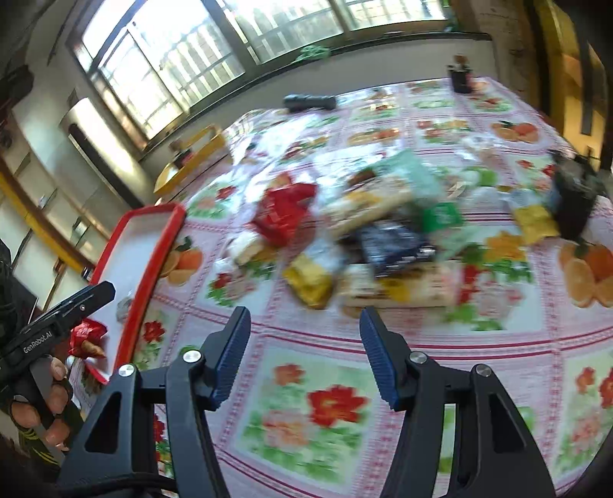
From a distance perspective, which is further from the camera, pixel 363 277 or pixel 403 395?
pixel 363 277

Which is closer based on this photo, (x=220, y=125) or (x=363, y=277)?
(x=363, y=277)

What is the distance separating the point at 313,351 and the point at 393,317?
0.07 meters

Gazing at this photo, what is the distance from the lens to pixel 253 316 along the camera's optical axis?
21.5 cm

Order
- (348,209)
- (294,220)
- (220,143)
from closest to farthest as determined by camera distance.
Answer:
(348,209), (294,220), (220,143)

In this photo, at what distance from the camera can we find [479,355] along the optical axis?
0.374ft

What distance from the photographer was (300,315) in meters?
0.20

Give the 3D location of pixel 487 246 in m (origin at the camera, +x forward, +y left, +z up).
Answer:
(0.155, -0.155, 0.005)

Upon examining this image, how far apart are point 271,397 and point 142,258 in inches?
12.35

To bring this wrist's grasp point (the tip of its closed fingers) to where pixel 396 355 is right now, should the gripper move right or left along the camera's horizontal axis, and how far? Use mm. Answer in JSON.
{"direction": "right", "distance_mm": 33}

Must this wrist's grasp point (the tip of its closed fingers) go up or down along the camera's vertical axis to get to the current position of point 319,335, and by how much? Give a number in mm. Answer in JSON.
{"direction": "down", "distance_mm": 29}

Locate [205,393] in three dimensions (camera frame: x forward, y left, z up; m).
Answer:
(0.061, 0.031, -0.045)

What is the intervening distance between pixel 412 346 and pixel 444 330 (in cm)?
2.7

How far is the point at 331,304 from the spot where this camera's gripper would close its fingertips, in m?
0.07

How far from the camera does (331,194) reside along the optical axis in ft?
0.91

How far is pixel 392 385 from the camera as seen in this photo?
0.07 meters

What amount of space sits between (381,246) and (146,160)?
7.448ft

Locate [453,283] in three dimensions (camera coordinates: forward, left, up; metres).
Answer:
(0.141, -0.104, -0.022)

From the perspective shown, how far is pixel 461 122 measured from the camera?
0.27 meters

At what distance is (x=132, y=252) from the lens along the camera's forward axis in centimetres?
34.5

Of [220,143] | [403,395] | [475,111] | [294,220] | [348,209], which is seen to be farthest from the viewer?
[220,143]

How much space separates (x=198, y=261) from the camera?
299 millimetres

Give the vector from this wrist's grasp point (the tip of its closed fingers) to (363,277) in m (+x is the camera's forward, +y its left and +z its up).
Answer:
(0.045, -0.044, 0.017)

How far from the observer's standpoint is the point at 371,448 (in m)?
0.11

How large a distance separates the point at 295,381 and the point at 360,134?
0.36 meters

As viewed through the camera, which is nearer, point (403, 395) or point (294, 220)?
point (403, 395)

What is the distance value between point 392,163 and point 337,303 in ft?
0.52
